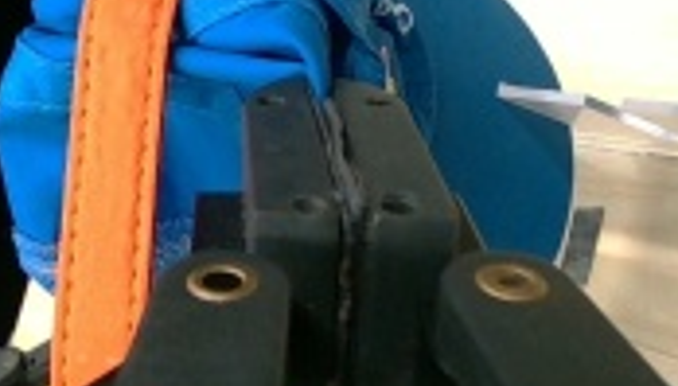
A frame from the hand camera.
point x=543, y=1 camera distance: 329 mm
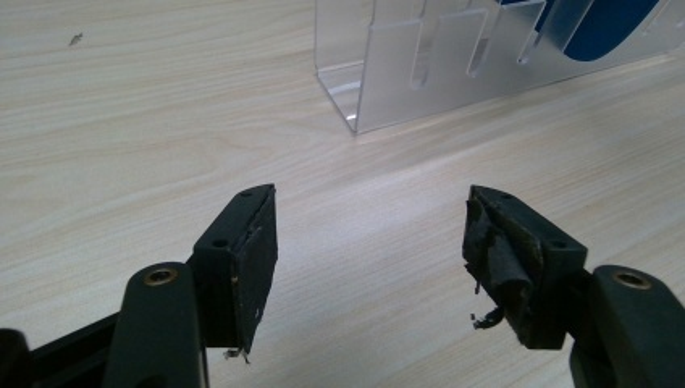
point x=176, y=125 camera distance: 204 mm
